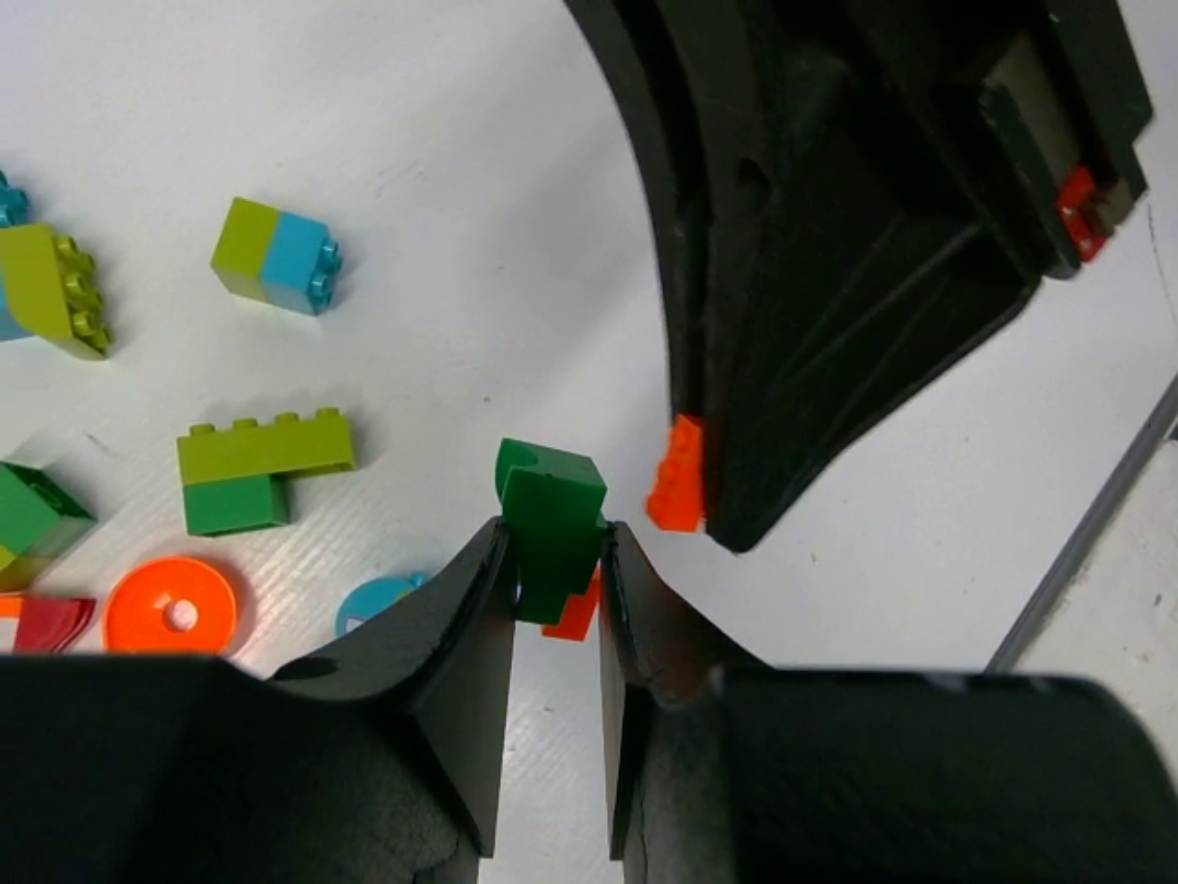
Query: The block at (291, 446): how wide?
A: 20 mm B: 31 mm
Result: A: 20 mm
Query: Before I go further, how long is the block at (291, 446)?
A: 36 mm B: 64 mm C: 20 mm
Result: B: 64 mm
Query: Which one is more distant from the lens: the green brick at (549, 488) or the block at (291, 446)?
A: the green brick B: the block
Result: B: the block
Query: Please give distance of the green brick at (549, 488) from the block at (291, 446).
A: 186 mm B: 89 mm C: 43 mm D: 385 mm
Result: A: 186 mm
